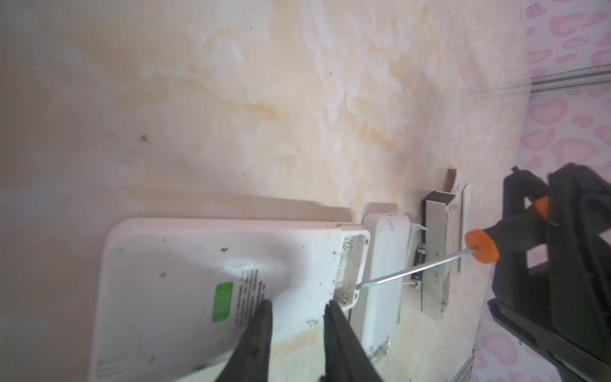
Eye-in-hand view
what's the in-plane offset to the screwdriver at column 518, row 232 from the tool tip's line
Right 0.128 meters / up 0.013 meters.
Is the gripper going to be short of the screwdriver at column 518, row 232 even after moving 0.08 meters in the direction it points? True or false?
False.
